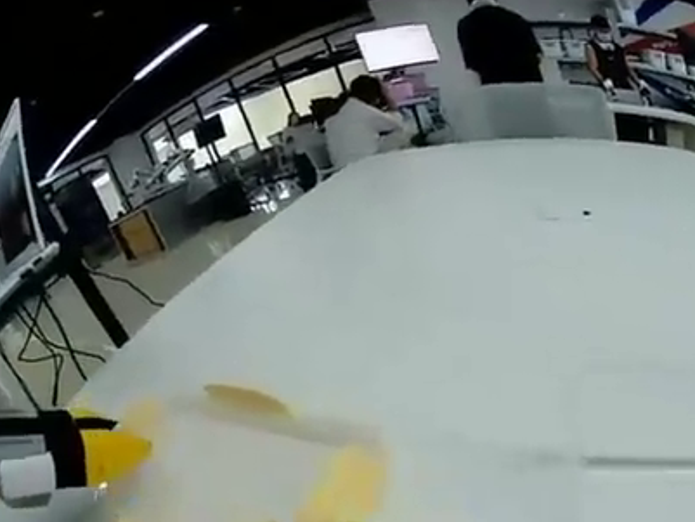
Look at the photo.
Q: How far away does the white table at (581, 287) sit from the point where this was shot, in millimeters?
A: about 234 millimeters
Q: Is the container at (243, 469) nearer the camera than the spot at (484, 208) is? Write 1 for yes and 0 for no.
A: 1
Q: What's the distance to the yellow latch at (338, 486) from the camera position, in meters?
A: about 0.144 meters
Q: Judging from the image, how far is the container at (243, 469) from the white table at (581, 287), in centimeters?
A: about 26.0 centimeters
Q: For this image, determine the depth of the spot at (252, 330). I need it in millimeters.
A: about 304 millimeters
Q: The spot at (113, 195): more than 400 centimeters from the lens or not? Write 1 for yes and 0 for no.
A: 1
